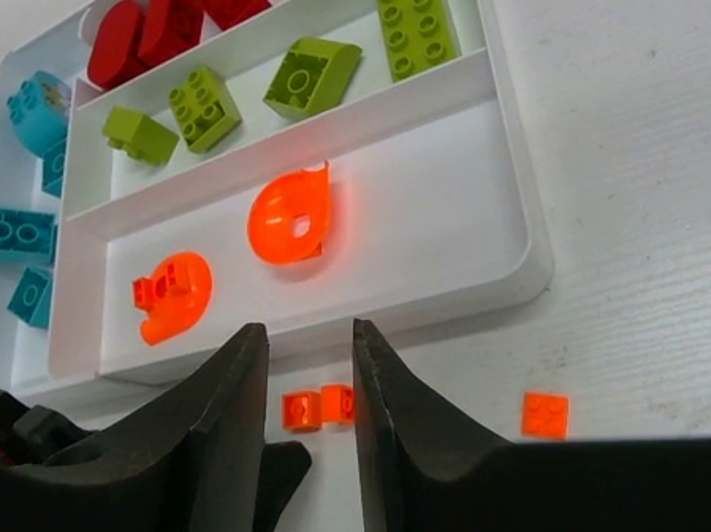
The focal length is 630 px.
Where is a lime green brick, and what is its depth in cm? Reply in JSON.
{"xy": [420, 40], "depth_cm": 29.4}
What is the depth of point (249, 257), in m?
0.334
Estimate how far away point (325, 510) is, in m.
0.272
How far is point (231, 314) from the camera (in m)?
0.328
